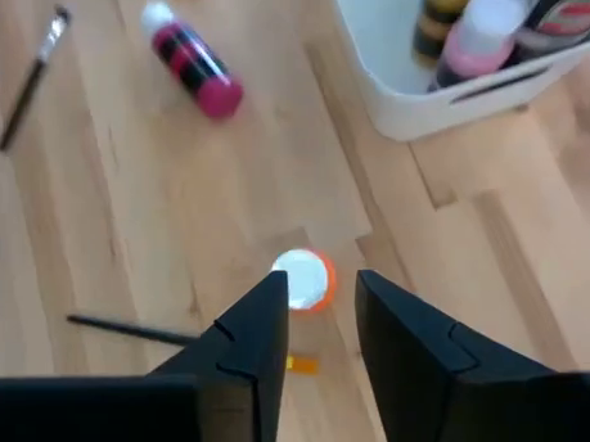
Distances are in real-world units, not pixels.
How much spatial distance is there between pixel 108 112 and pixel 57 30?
9.7 cm

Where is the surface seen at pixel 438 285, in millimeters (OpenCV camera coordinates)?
(95, 43, 276)

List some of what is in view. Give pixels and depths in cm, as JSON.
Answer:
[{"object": "upright orange bottle", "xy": [305, 278], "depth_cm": 18.8}]

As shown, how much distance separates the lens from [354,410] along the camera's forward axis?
26.8 cm

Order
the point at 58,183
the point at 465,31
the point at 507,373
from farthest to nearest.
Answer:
1. the point at 58,183
2. the point at 465,31
3. the point at 507,373

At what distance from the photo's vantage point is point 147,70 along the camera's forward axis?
335mm

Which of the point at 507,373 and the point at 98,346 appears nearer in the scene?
the point at 507,373

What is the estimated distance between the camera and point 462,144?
291mm

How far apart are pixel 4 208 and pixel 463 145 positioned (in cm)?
35.3

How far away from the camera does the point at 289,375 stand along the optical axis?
0.277 metres

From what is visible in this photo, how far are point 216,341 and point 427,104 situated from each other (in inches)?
7.68

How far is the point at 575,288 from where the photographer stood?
265mm

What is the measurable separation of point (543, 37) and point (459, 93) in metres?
0.048

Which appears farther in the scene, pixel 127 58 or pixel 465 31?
pixel 127 58

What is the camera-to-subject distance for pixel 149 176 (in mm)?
317

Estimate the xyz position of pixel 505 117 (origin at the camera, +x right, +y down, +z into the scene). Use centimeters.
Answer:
(14.7, -7.2, 29.1)

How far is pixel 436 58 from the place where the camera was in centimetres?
28.7

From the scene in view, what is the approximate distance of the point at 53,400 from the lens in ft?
0.112
